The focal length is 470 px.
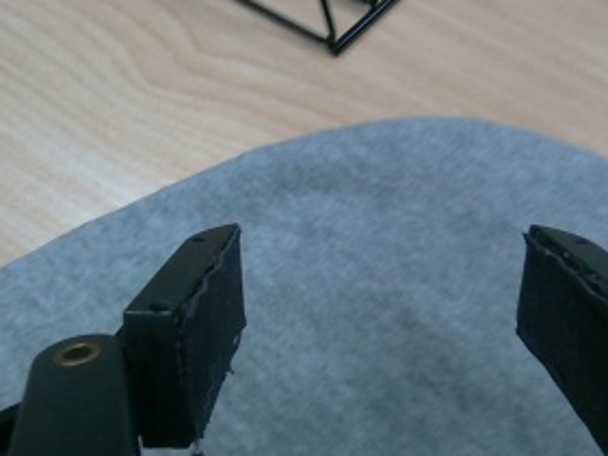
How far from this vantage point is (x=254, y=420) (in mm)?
125

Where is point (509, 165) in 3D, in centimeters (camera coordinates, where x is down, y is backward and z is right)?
(-2.2, -16.2, 7.3)

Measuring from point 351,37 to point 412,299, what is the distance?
0.390 ft

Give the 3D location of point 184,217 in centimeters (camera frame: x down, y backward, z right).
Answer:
(-0.3, -15.2, -3.7)

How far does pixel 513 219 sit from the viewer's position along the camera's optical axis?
15.3 centimetres

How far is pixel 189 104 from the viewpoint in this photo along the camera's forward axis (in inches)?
7.09

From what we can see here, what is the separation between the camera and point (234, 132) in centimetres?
17.4

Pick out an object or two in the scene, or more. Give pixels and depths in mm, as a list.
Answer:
- grey beanie (392, 184): 160 mm

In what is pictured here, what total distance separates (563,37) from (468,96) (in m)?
0.065

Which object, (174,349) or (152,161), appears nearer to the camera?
(174,349)

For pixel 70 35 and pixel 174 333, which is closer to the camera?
pixel 174 333

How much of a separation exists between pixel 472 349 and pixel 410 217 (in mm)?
46

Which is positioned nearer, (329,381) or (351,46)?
(329,381)

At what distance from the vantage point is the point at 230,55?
19.4cm

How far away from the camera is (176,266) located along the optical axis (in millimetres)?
83

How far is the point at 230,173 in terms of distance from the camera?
157mm

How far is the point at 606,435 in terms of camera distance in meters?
0.069

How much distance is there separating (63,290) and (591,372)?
5.21 inches
